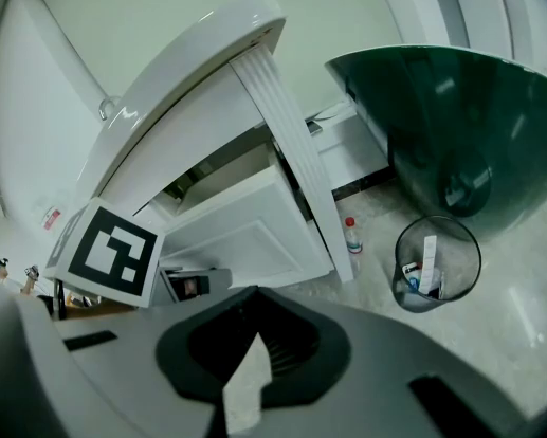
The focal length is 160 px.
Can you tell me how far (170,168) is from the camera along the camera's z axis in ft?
0.744

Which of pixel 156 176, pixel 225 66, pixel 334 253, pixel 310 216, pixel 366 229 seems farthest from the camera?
pixel 366 229

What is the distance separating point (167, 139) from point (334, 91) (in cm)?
80.2

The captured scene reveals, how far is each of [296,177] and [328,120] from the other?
0.564 m

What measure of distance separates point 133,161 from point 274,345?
321 millimetres

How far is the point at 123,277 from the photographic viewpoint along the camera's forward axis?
0.076m

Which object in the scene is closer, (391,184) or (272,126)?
(272,126)

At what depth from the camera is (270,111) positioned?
0.609ft

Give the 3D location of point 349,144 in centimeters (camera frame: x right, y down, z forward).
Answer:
(35.0, -33.5, 65.0)

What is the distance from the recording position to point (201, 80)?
5.87 inches

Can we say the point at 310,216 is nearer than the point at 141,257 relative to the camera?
No

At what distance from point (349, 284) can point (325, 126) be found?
25.90 inches

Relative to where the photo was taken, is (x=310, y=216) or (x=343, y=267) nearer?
(x=310, y=216)

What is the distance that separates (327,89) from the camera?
615 mm

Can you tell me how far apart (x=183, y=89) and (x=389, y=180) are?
3.276 ft

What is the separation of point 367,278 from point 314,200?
0.480 meters

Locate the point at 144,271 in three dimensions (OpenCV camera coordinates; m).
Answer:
(-0.091, 0.039, 0.092)

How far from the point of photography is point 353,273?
0.603m

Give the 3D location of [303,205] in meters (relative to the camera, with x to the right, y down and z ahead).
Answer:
(0.059, -0.026, 0.313)

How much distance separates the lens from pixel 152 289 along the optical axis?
0.310ft

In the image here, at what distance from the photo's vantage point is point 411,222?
0.601m

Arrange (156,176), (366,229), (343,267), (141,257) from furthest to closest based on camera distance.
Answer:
(366,229) → (343,267) → (156,176) → (141,257)

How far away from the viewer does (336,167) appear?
73.1cm
